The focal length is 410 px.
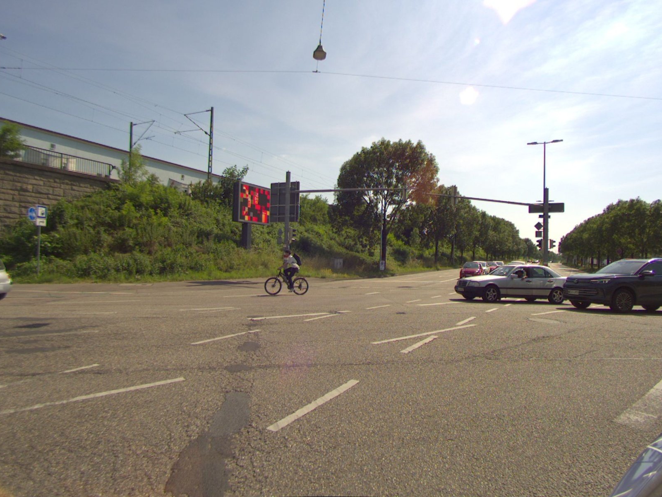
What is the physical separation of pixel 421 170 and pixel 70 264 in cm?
3078

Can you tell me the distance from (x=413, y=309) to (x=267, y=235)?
25781 mm

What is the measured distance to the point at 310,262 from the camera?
31973 mm

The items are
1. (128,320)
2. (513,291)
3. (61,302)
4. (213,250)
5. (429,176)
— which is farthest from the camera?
(429,176)

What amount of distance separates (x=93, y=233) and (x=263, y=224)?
12.2 meters

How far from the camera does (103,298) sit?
46.8 ft

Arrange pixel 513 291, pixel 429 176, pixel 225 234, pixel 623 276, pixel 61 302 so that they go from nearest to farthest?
1. pixel 623 276
2. pixel 61 302
3. pixel 513 291
4. pixel 225 234
5. pixel 429 176

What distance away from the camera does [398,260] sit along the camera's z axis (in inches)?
2129

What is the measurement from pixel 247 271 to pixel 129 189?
923cm

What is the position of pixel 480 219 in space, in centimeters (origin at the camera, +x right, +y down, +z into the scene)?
(2623, -496, 7223)

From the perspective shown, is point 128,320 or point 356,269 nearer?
point 128,320

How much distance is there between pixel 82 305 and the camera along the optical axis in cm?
1205

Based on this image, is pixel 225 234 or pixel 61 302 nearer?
pixel 61 302

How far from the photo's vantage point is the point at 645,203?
42888mm

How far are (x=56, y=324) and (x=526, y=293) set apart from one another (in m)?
14.3

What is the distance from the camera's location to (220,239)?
1134 inches

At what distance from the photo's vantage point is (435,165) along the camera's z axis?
40.7 metres

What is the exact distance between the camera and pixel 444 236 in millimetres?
62110

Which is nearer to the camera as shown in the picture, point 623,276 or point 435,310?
point 435,310

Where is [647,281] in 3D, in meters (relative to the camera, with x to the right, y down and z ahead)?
(9.35, 0.92, 12.15)

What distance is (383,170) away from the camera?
45.7m

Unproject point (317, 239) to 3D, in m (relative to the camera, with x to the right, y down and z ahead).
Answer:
(-1.45, -0.96, 45.02)

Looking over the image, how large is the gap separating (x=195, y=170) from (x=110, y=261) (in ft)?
169
